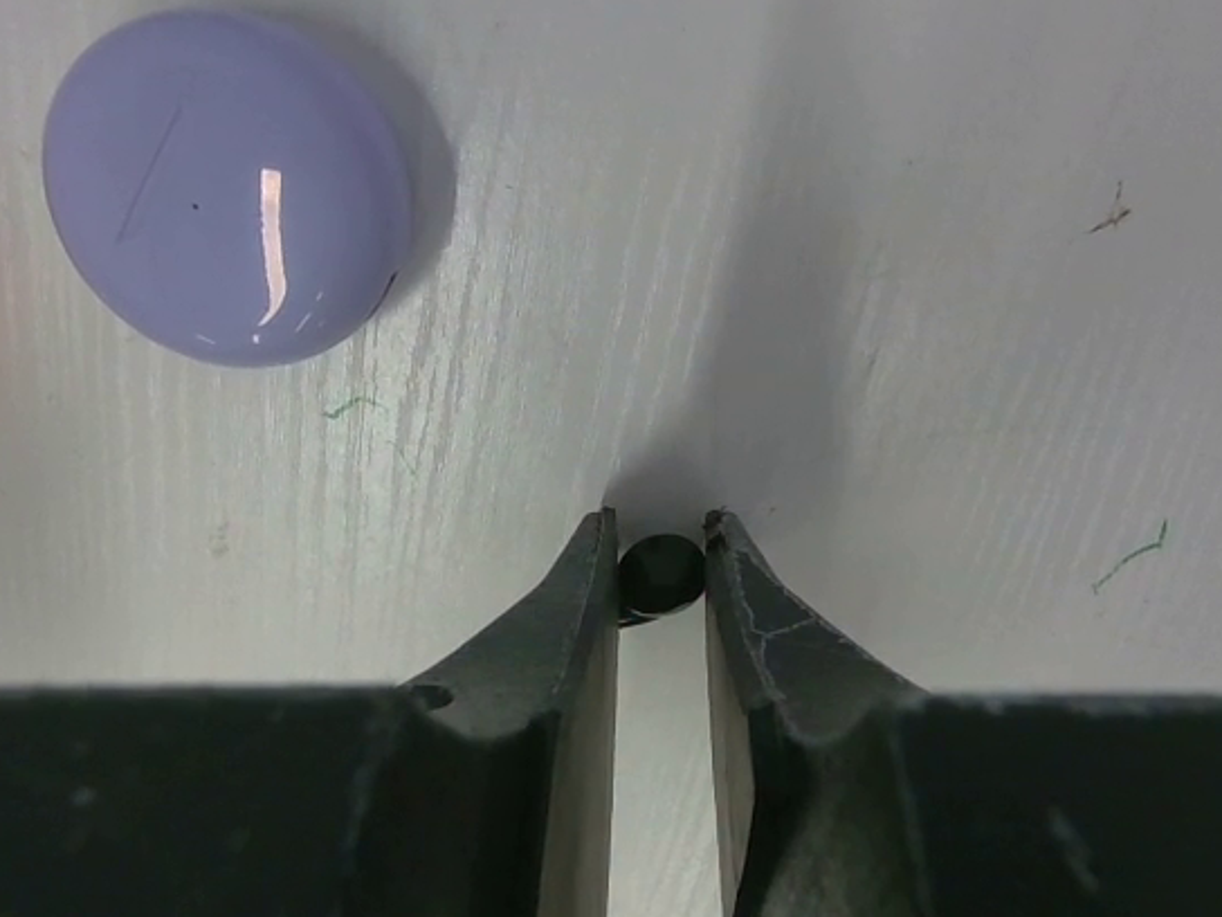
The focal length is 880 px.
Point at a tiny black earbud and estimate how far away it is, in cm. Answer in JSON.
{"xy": [666, 578], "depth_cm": 14.9}
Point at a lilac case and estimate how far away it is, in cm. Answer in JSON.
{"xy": [230, 187], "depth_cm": 11.7}
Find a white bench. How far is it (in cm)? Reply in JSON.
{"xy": [1036, 158], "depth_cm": 13.0}
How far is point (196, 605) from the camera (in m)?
0.16
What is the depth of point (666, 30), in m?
0.13
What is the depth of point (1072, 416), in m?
0.14
